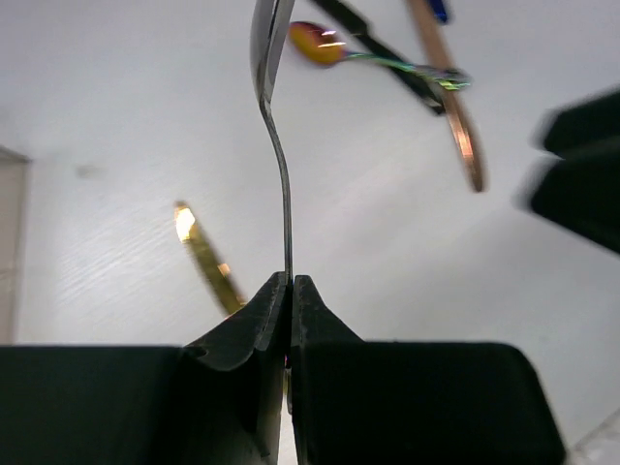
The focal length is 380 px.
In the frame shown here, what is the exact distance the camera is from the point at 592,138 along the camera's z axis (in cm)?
12.2

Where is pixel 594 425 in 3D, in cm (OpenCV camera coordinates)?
(25.5, 16.6, 33.2)

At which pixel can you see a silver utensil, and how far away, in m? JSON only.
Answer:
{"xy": [283, 185], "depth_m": 0.319}

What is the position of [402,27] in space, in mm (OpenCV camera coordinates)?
(86, -188, 335)

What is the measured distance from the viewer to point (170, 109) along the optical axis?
31.7cm

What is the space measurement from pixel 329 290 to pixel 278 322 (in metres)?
0.23

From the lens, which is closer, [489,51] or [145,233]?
[145,233]

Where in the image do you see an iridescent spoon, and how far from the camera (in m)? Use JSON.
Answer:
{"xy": [319, 44], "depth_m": 0.313}

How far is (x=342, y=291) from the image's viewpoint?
1.052ft

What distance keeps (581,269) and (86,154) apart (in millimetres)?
442

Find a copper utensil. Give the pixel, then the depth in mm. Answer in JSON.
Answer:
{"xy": [454, 116], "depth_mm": 332}

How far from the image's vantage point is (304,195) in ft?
1.06

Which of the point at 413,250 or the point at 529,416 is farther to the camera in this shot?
the point at 413,250

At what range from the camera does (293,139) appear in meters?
0.32

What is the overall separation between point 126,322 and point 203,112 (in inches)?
7.27

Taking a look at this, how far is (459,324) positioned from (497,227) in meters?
0.09

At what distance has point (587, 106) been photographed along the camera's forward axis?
11.9 centimetres

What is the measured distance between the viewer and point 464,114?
33.3cm

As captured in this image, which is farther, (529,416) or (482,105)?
(482,105)

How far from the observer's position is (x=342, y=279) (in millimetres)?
321
